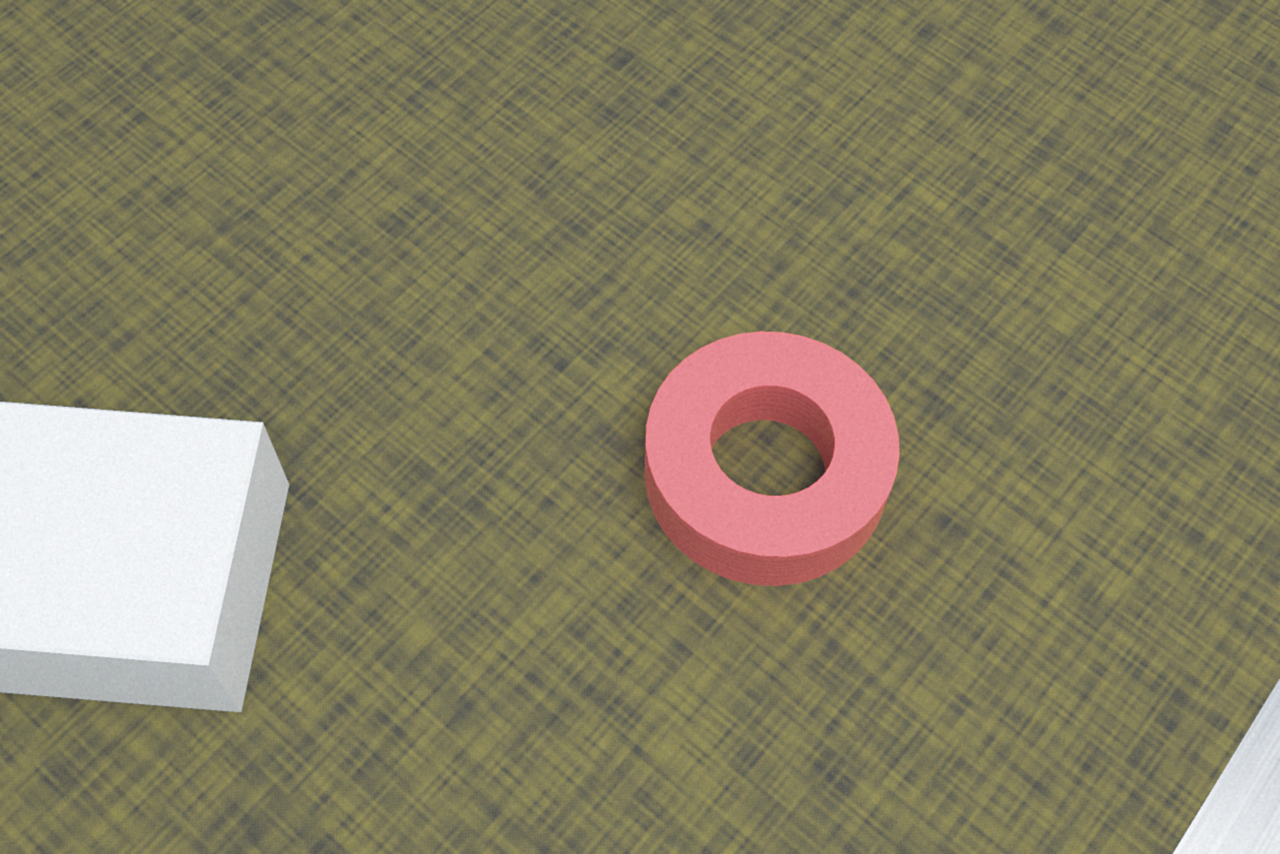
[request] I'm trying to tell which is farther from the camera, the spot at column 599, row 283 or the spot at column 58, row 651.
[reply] The spot at column 599, row 283
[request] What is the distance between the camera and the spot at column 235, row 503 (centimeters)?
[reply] 35.8 centimeters
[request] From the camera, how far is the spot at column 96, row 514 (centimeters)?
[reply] 35.6 centimeters
